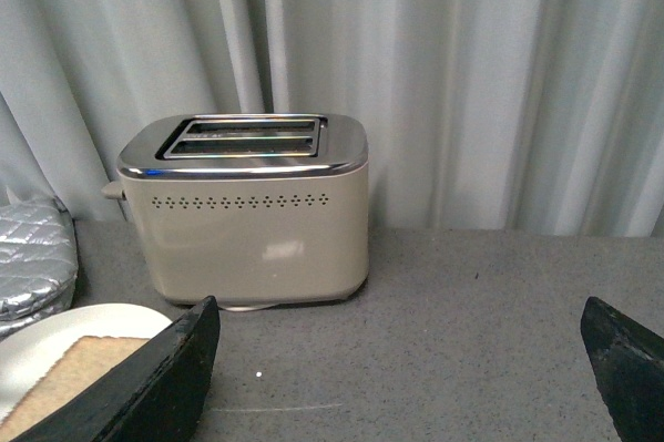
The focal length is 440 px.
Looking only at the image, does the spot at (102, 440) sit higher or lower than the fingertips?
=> lower
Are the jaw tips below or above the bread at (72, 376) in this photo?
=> above
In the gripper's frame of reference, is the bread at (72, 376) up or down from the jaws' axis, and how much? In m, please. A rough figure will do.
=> 0.20 metres down
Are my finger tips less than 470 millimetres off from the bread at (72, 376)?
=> yes
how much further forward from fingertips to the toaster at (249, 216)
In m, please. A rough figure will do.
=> 0.29 metres
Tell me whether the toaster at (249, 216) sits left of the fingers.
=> yes
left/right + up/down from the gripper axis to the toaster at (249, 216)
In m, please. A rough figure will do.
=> 0.11 metres left and 0.15 metres down
